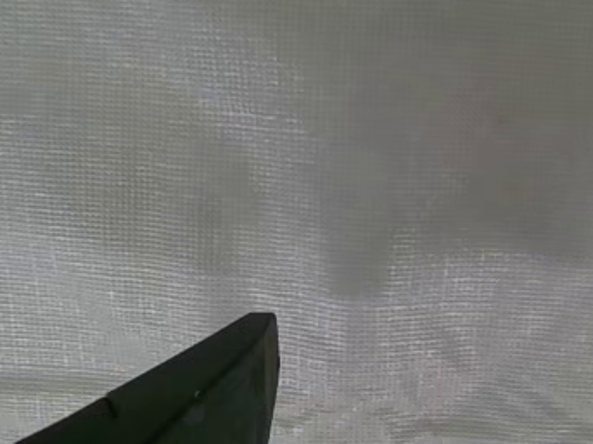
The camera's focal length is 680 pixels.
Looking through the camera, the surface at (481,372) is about 122 mm away.
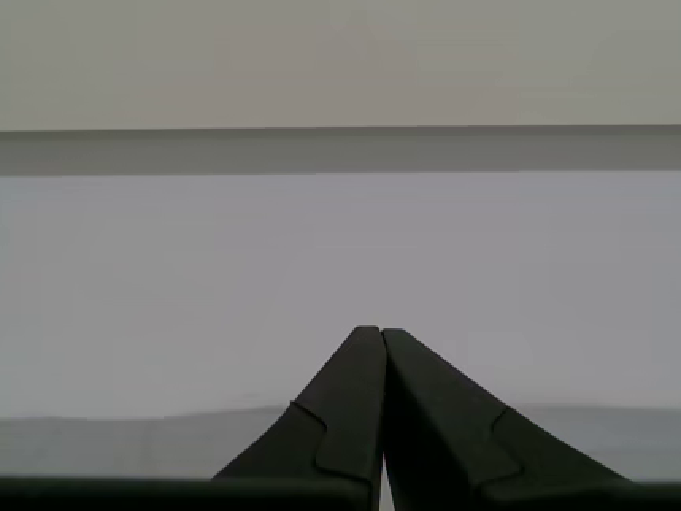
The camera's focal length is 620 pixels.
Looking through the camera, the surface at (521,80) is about 352 mm away.
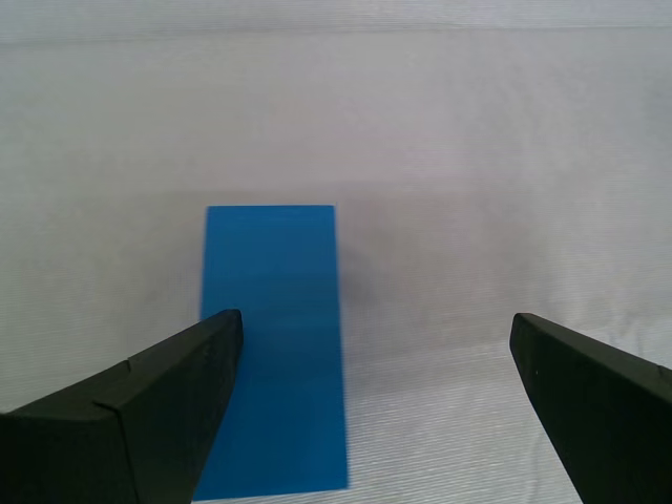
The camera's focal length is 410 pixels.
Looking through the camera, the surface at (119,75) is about 188 mm away.
